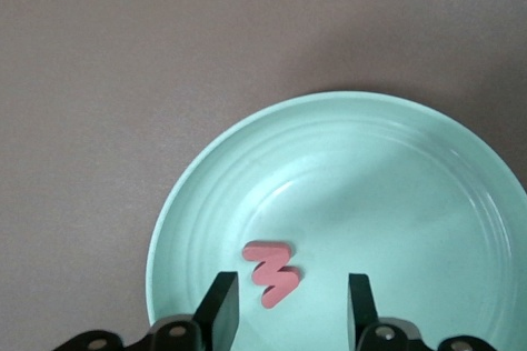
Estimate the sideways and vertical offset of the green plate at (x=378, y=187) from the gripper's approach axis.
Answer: Right: 4.2 centimeters; up: 3.5 centimeters.
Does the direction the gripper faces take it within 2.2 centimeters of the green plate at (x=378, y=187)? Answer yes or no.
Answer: No.
